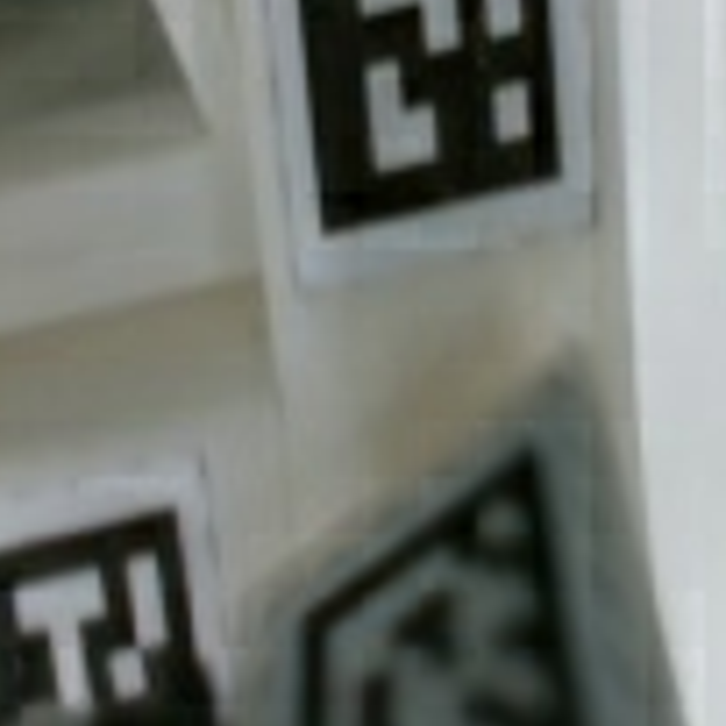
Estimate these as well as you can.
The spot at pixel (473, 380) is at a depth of 9.7 centimeters.
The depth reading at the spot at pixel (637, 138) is 16.7 centimeters.
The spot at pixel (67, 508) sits 10.1 centimeters from the camera.
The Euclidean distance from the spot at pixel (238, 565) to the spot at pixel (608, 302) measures 3.5 centimeters.
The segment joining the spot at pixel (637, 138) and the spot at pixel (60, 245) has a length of 9.4 centimeters.
